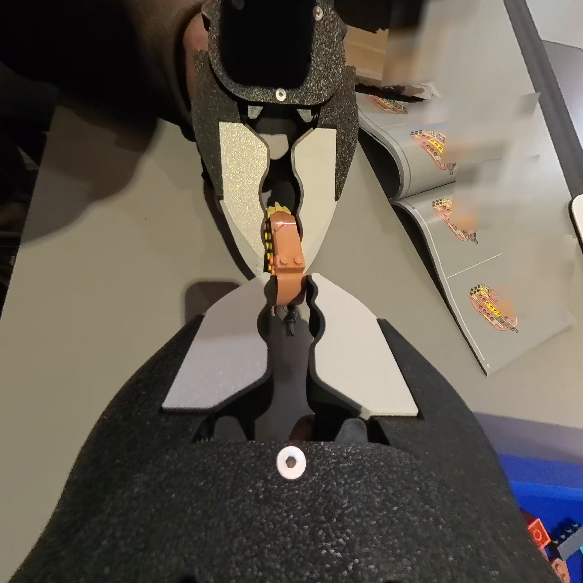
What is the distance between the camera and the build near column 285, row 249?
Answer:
140 millimeters
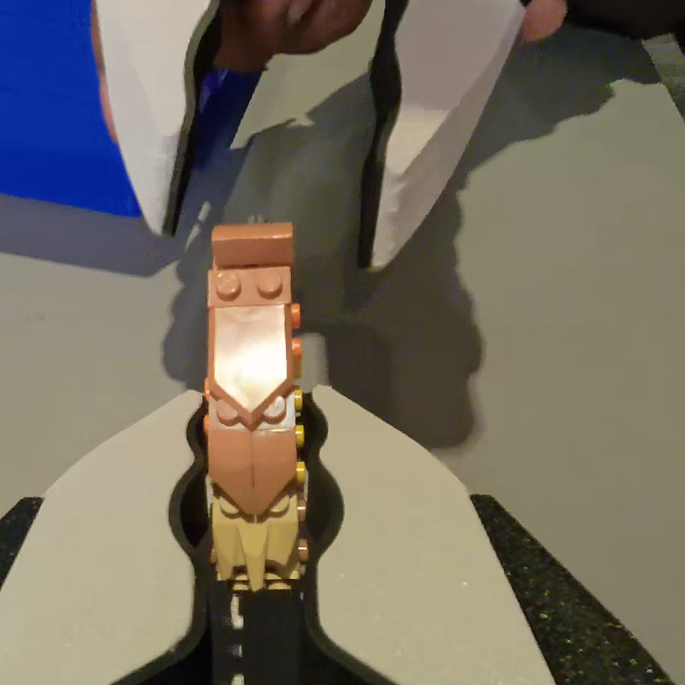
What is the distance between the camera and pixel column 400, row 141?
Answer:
128 millimeters
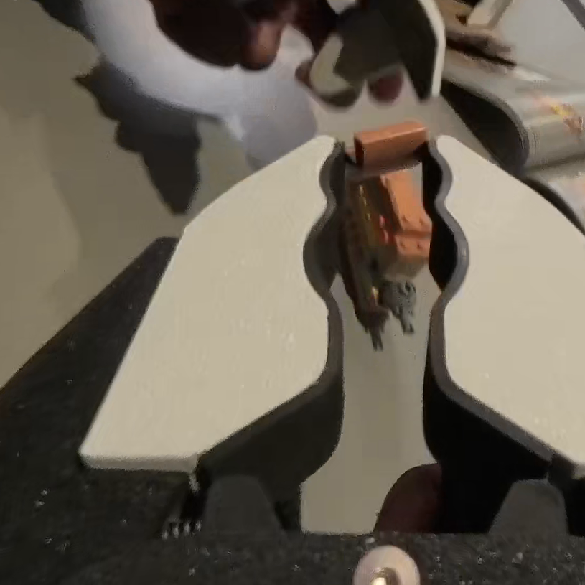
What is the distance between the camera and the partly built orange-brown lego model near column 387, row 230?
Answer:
236 millimeters
